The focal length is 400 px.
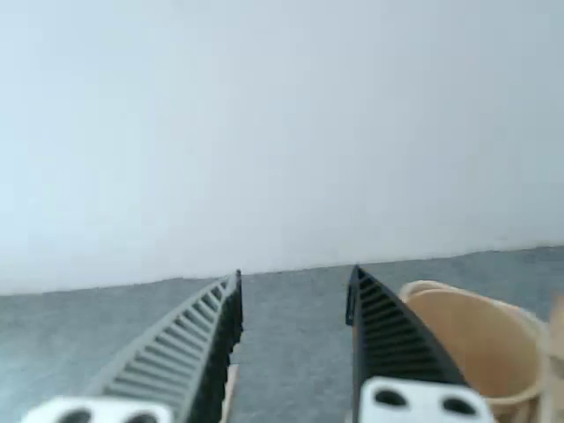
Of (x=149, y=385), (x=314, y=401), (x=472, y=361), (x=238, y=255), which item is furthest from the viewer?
(x=238, y=255)

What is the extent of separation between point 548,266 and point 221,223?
433mm

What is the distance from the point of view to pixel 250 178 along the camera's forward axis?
0.458 m

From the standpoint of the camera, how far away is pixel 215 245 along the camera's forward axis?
19.56 inches

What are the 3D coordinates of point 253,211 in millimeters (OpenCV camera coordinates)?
(-34, -1, 480)

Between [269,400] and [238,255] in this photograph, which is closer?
[269,400]

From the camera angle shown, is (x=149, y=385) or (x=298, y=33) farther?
(x=298, y=33)

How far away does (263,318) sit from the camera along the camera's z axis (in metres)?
0.469

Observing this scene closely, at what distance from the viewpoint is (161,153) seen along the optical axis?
429 mm

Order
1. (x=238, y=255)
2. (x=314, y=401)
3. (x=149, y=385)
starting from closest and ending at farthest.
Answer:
(x=149, y=385) → (x=314, y=401) → (x=238, y=255)

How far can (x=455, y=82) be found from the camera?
43.2 cm

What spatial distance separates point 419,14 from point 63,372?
51.0 centimetres

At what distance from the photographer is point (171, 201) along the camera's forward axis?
0.460m

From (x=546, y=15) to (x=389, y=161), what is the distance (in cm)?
21.3

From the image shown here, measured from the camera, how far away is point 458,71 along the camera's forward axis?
16.77 inches

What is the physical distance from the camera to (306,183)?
47.1 cm

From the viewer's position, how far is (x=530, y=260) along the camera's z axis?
54.2 cm

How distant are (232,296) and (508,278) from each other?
0.505 m

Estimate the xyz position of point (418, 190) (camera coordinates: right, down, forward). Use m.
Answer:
(0.170, -0.027, 0.496)

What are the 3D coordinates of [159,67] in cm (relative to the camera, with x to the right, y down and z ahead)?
(-11.7, -13.9, 38.5)

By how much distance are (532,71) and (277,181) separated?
30.6cm

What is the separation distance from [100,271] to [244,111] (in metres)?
0.270
